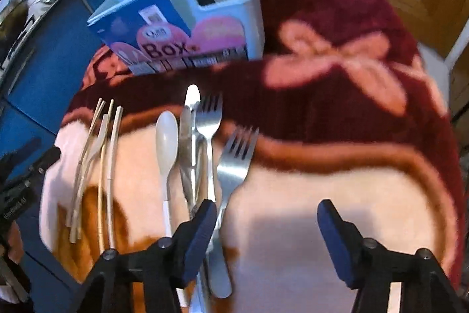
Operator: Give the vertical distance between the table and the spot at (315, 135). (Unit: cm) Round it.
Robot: 0 cm.
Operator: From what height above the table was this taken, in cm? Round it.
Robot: 14 cm.
